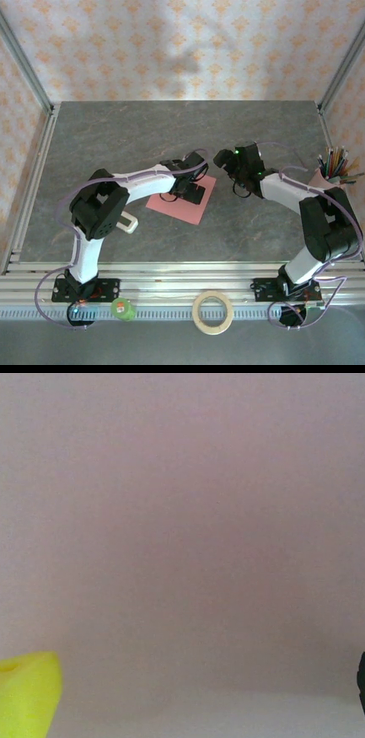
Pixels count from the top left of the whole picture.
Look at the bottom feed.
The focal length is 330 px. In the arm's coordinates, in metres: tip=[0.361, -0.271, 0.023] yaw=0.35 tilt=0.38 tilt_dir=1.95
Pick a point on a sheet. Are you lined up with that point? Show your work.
Sheet: pixel (203, 512)
Going straight down, the gripper lands at: (203, 655)
Error right in the image ~ 0.000 m
Error up in the image ~ 0.045 m
Image right, in the arm's axes = (cos(yaw), sin(yaw)) = (cos(0.35), sin(0.35)) = (0.939, 0.343)
Image up, in the arm's axes = (-sin(yaw), cos(yaw)) = (-0.343, 0.939)
Move = error right * image right + error up * image up = 0.000 * (0.939, 0.343) + 0.045 * (-0.343, 0.939) = (-0.015, 0.042) m
Goal = tip + move = (0.361, -0.271) + (-0.015, 0.042) = (0.346, -0.229) m
Length of the move = sqrt((-0.015)**2 + 0.042**2) = 0.045 m
Lined up (within 0.02 m)? 0.045 >= 0.02, so no
